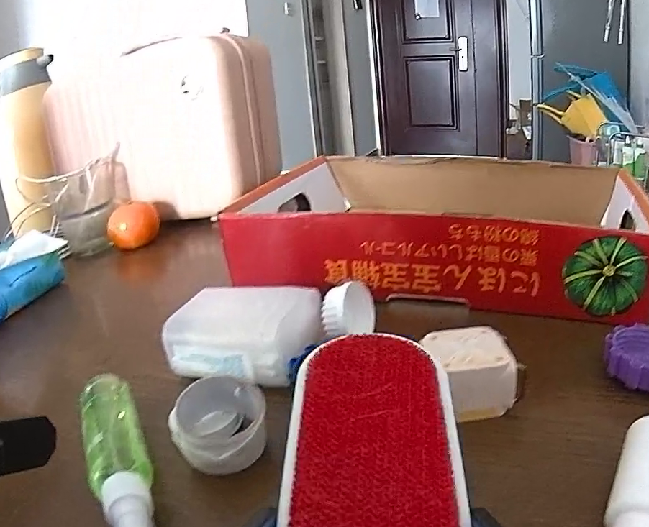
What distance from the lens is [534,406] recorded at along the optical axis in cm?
26.1

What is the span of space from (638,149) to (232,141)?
1.650 metres

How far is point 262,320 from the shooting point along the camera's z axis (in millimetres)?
306

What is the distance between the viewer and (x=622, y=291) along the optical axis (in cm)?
32.0

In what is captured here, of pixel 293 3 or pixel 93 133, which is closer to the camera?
pixel 93 133

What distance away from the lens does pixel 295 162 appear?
3417 millimetres

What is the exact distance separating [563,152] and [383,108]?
2.348m

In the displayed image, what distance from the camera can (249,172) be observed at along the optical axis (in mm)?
648

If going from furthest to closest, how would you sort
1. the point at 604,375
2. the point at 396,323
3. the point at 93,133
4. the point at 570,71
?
1. the point at 570,71
2. the point at 93,133
3. the point at 396,323
4. the point at 604,375

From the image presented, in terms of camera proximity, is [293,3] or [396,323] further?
[293,3]

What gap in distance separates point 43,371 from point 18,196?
0.492m

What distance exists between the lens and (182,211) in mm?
666

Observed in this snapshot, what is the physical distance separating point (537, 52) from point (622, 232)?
2.849m

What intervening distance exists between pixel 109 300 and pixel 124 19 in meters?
3.040

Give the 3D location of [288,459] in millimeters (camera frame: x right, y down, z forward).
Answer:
(-10, 52, 138)

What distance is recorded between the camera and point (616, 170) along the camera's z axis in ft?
1.609

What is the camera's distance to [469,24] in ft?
13.957

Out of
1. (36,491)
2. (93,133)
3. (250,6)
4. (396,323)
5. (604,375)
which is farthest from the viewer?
(250,6)

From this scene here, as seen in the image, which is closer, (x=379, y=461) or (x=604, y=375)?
(x=379, y=461)

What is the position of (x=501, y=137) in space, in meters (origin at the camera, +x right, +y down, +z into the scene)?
(1.519, -1.178, 4.526)

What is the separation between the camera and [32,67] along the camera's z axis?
713 mm

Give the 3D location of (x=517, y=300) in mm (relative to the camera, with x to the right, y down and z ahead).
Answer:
(132, 22, 352)

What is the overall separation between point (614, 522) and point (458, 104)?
477.8 centimetres
